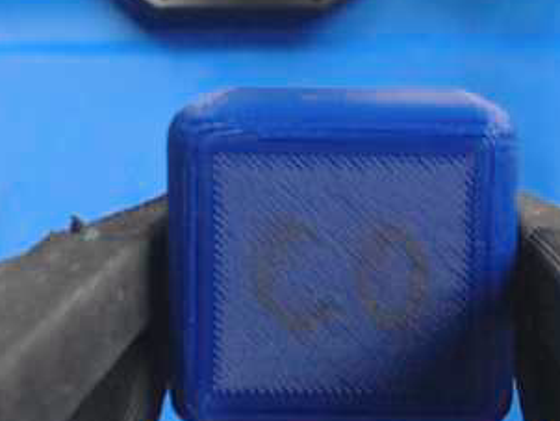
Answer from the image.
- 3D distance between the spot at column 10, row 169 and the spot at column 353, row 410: 17 inches
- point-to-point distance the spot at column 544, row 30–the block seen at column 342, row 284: 20 inches
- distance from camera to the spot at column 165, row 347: 6 inches
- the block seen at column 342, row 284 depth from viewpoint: 6 inches
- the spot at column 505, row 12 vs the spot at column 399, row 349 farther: The spot at column 505, row 12
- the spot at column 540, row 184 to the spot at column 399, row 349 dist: 17 inches
